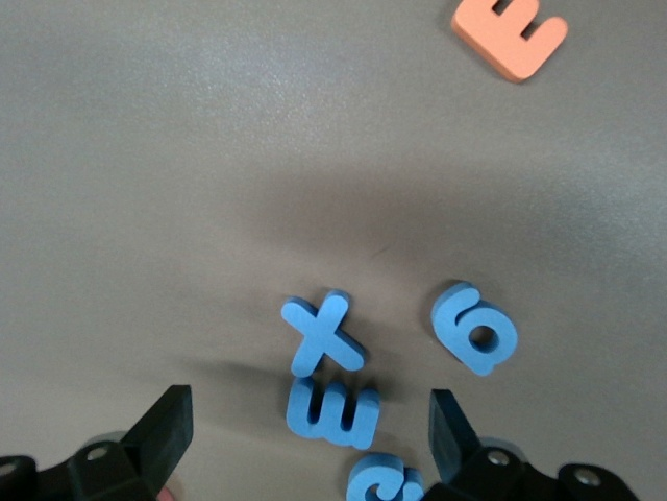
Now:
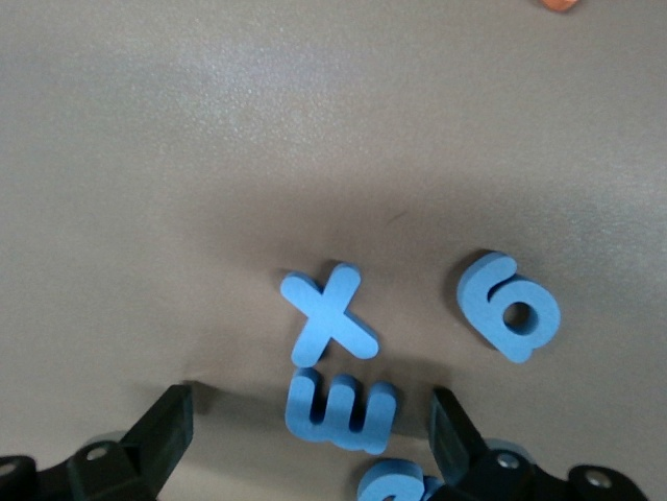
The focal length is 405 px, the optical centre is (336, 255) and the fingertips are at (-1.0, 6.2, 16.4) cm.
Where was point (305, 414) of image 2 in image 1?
[303, 415]
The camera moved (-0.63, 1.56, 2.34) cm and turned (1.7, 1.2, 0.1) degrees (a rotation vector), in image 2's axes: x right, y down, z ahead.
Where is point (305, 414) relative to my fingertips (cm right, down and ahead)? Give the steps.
Match in image 1: (303, 415)
Lens distortion: small, but the parallax is too slight for a reliable depth
Depth by eye ≈ 13.9 cm
Right of the camera = (x - centre x) · depth / focal length = (305 - 336) · 13.9 / 405 = -1.1 cm
Down from the camera = (y - centre y) · depth / focal length = (414 - 255) · 13.9 / 405 = 5.5 cm
Offset = (right, down, depth) - fingertips = (-1.1, 5.5, 13.9) - (-1.0, 6.2, 16.4) = (-0.1, -0.7, -2.5) cm
Between the fingers? yes
